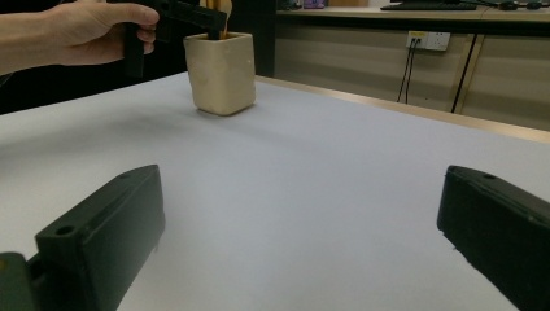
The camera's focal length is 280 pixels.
Which is nearer in depth, the wall socket at (x=427, y=40) or the point at (x=227, y=193)? -> the point at (x=227, y=193)
Check whether the distance from the camera to the point at (x=503, y=149) exceeds 28 inches. -> nope
Quick one: depth of the point at (x=288, y=135) in inches? -> 14.4 inches
Give me the range from the camera to the point at (x=197, y=73). I need it in inches. -> 16.0 inches
The wall socket at (x=427, y=40) from the point at (x=503, y=149), distance in inches? -> 44.8 inches
Of the two, the point at (x=110, y=126) and the point at (x=265, y=148), which is closest to the camera? -> the point at (x=265, y=148)
What's the range from the camera to the point at (x=107, y=209) in inches? -> 2.5 inches
What distance is there between the point at (x=265, y=148) and the point at (x=288, y=135) in inches? -> 1.7 inches
